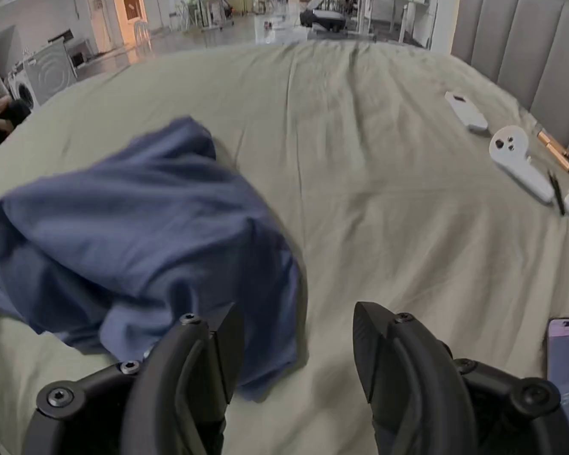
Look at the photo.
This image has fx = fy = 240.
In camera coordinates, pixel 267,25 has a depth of 3402 mm.
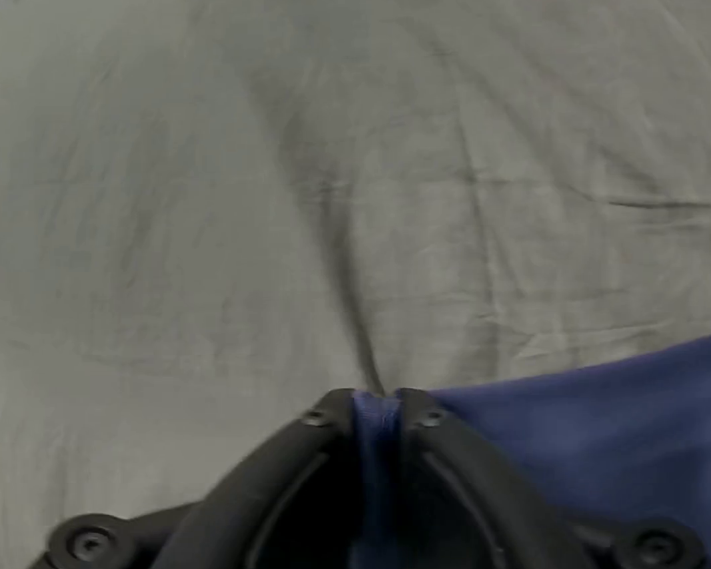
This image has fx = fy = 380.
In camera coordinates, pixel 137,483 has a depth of 112 mm.
